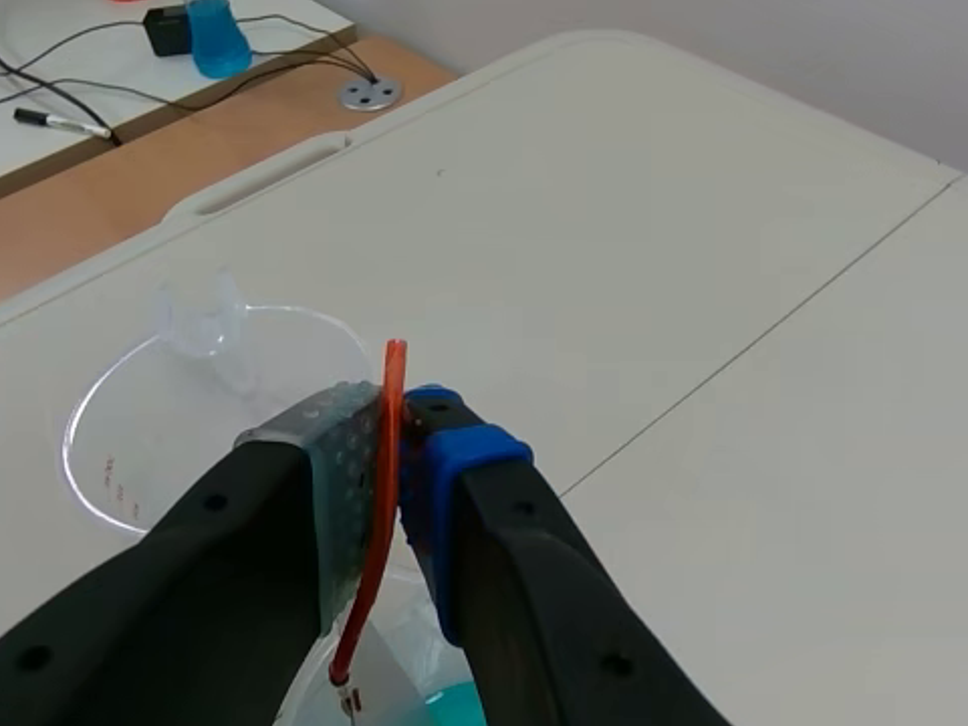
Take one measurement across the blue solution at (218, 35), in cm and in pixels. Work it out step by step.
Real size ≈ 5.7 cm
Endpoints: (192, 47), (236, 27)
Size in the image = √((236 - 192)² + (47 - 27)²) = 48 px
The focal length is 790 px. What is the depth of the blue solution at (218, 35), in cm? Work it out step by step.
Distance = focal length · real size / size in the image = 790 · 5.7 / 48 = 93.8 cm
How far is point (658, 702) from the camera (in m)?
0.062
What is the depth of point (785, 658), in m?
0.269
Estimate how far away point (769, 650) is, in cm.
27.1
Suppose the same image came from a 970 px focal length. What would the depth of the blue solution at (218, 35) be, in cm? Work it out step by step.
Distance = focal length · real size / size in the image = 970 · 5.7 / 48 = 115.2 cm
